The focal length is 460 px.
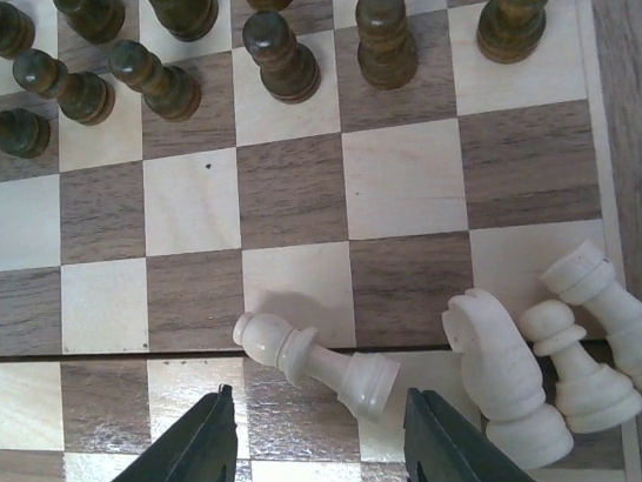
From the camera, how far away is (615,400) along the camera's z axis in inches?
3.73

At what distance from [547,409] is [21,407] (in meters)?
0.151

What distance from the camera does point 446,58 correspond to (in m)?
0.123

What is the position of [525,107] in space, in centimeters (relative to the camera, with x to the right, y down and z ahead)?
(5.1, -3.3, 11.7)

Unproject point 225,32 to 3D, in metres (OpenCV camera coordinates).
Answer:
(-0.028, -0.062, 0.137)

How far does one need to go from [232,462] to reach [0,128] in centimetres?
11.9

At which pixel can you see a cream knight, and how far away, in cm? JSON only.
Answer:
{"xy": [500, 372], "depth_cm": 9.9}

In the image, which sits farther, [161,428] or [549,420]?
[161,428]

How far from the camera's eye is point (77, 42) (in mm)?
148

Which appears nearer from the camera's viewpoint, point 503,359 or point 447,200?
point 503,359

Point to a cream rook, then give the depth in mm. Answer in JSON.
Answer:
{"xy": [619, 312], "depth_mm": 99}

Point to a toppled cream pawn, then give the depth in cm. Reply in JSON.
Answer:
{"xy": [312, 359], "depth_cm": 11.3}

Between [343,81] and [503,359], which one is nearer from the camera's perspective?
[503,359]

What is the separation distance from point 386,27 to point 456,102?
0.101ft

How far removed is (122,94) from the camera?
14.3 cm

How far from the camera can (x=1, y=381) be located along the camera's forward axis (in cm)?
14.3

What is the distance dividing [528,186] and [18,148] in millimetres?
149

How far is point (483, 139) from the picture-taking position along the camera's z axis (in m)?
0.119

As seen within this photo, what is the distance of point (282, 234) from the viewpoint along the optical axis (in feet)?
0.418

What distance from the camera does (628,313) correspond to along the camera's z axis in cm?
9.8
